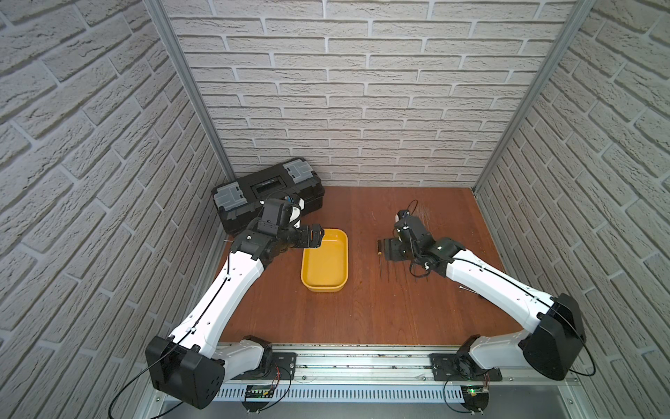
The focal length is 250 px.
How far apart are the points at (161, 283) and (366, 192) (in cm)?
86.3
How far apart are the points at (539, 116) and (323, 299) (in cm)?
99.2
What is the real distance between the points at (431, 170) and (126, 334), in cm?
122.4
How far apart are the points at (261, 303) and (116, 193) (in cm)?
52.6
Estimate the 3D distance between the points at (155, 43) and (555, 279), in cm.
141.2
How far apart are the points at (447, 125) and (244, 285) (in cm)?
94.3
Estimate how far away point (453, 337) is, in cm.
81.7
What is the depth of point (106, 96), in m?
0.57
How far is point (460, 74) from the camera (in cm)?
86.9
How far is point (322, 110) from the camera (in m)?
0.97
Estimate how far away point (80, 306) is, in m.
0.53
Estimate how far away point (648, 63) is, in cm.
55.7
